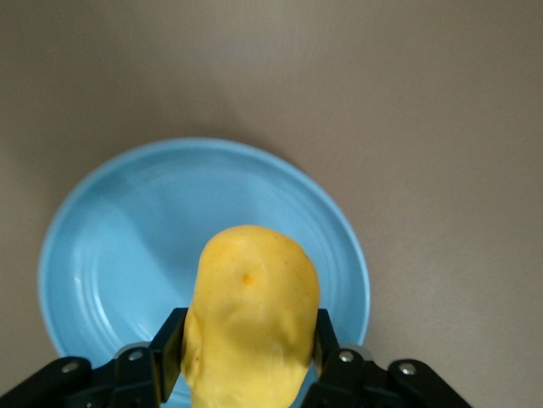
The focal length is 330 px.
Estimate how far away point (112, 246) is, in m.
0.206
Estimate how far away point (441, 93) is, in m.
0.194
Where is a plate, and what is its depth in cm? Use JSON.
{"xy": [127, 237], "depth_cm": 20.6}
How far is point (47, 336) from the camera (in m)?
0.230
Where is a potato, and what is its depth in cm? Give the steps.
Position in the image: (251, 320)
Edge pixels: (189, 311), (314, 328)
Apparent size = √((314 − 189)² + (328 − 311)²) = 126 px
Actual size ≈ 5.2 cm
Depth = focal length × actual size ÷ apparent size = 330 × 5.2 ÷ 126 = 13.6 cm
